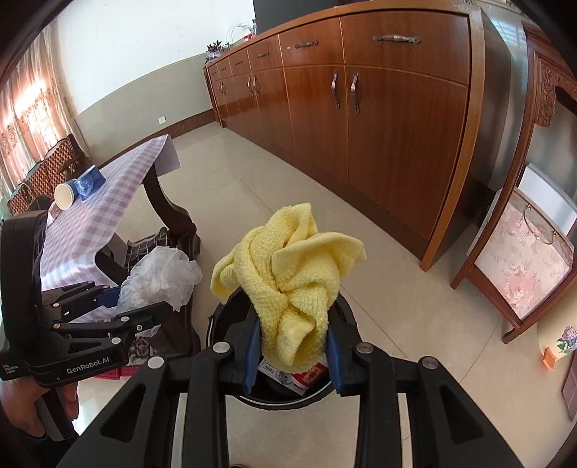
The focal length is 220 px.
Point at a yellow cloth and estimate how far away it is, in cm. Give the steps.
Pixel: (289, 267)
Endpoints: (260, 319), (345, 235)
Span in the image = √((345 − 260)² + (319 − 235)²) = 120 px
Actual span ≈ 5.9 cm
Distance from the camera = focal length × actual span ÷ span in the image = 220 × 5.9 ÷ 120 = 10.8 cm
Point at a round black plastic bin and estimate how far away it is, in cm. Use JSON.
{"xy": [273, 392], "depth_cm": 43.5}
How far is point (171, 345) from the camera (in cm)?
41.0
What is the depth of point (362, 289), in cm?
62.8
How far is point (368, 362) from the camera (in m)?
0.07
